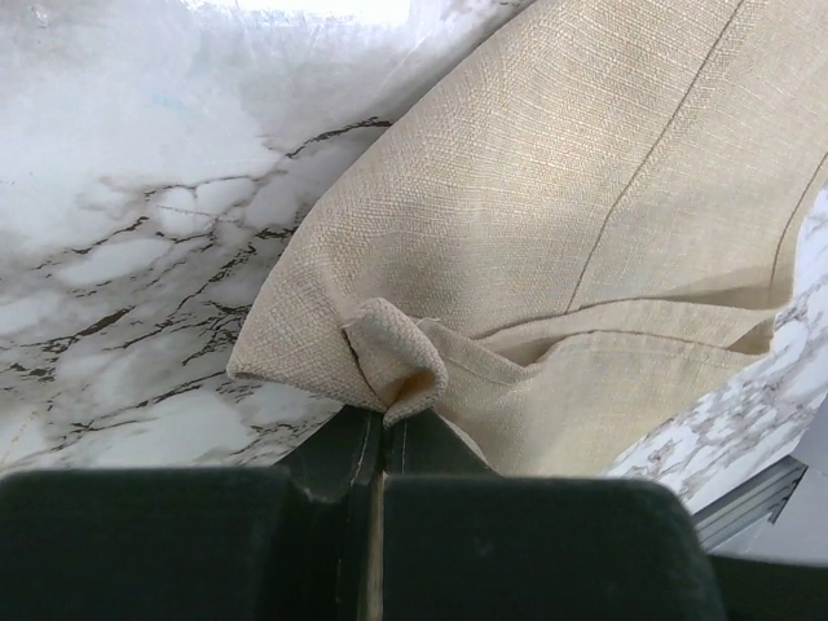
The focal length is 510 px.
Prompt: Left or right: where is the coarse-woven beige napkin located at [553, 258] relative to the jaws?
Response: Right.

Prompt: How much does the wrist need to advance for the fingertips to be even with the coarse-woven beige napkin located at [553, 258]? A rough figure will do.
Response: Around 6cm.

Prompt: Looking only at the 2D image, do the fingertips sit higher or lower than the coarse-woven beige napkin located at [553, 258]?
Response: Lower.

